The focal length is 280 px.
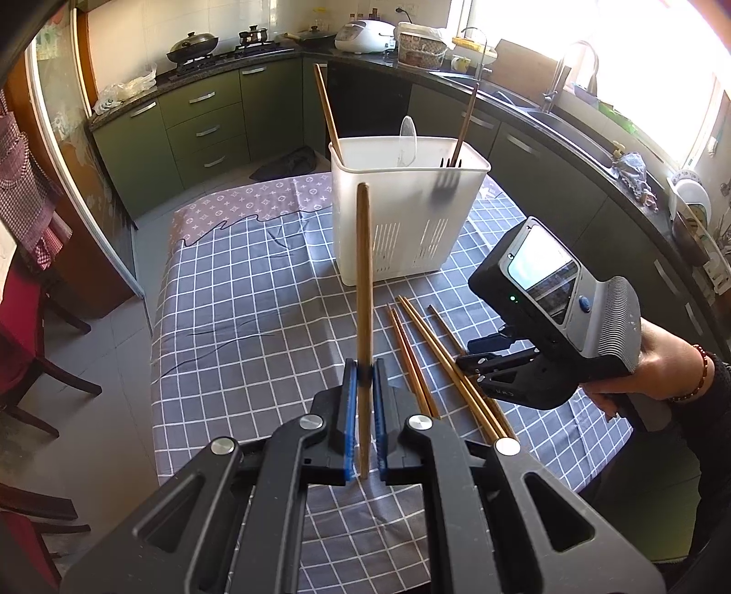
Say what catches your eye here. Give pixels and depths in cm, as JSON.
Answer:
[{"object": "single upright chopstick", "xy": [363, 293], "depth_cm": 12.6}, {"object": "checked tablecloth", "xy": [238, 293], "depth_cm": 31.2}, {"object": "white utensil caddy", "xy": [407, 215], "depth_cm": 24.8}]

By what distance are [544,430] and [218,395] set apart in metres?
0.352

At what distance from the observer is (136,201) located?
1.192 metres

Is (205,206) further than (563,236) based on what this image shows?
No

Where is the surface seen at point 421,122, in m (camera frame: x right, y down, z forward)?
(0.230, -0.698, 0.934)

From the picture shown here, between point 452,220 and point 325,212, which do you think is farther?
point 325,212

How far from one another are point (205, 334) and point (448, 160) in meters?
0.324

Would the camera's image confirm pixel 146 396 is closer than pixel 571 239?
No

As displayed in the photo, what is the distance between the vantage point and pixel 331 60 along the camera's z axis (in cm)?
104.6

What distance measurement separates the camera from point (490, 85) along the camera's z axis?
0.918 meters

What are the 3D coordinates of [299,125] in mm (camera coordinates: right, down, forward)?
(-429, -1165, 1592)

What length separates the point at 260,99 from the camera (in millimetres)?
1266

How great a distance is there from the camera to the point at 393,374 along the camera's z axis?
0.898ft

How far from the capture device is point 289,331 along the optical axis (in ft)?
0.955

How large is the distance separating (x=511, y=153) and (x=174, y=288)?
0.941 m

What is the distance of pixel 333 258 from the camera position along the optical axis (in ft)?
1.146

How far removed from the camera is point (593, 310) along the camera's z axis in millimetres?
143

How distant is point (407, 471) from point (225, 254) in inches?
14.06
